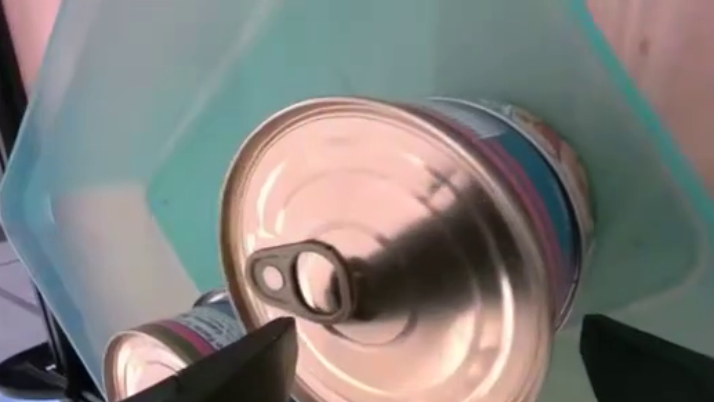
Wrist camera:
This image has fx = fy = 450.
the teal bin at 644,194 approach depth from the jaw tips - 3.8 cm
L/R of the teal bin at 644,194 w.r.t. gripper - Right
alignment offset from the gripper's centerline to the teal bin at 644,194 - Right: 6.5 cm / up: 2.6 cm
